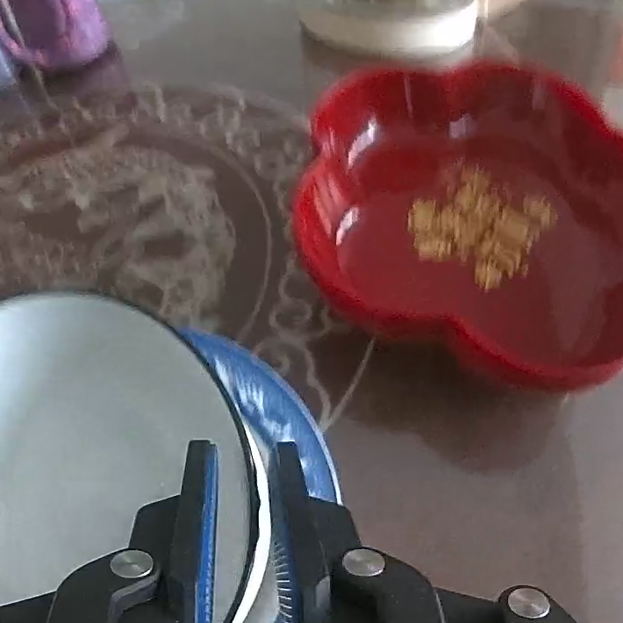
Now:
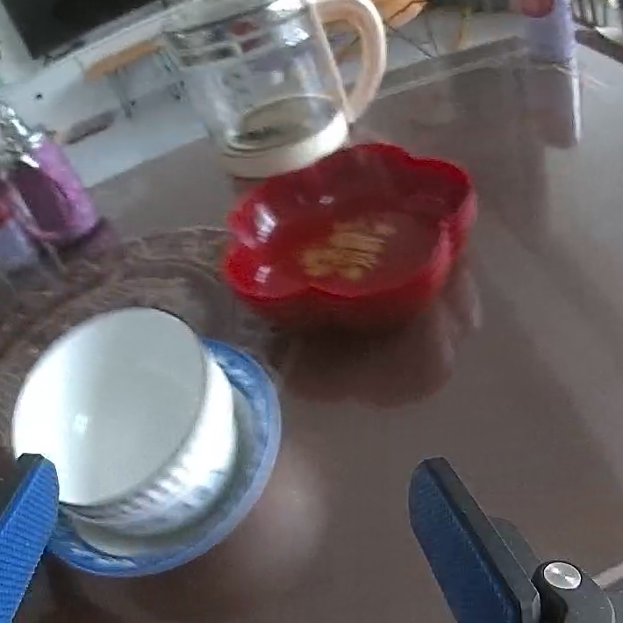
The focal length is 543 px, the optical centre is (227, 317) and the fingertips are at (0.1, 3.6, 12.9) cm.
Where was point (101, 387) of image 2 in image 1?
[37, 404]
